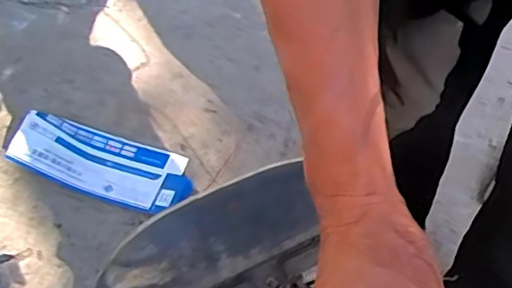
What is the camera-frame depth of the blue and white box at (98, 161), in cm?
118.6
